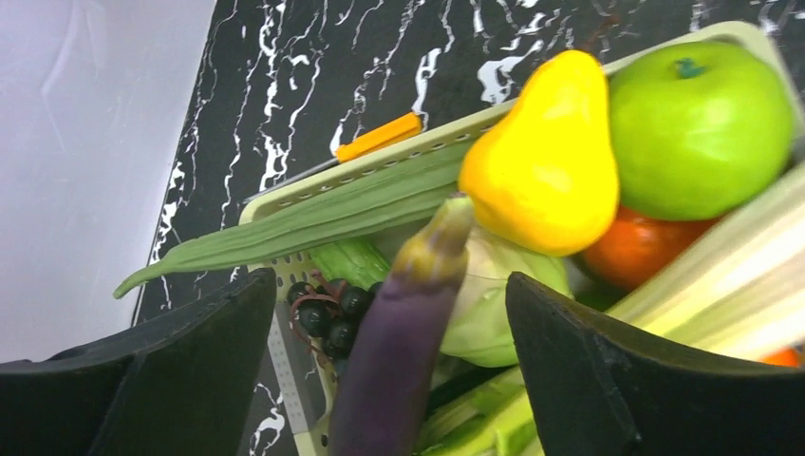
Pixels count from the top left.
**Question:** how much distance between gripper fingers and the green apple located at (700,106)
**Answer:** 14.3 centimetres, roughly.

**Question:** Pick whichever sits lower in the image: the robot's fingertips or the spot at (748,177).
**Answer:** The robot's fingertips are lower in the image.

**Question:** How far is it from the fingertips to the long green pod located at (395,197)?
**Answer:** My estimate: 9.1 centimetres.

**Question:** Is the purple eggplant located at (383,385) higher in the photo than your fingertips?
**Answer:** No.

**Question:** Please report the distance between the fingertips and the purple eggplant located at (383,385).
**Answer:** The fingertips are 7.0 centimetres from the purple eggplant.

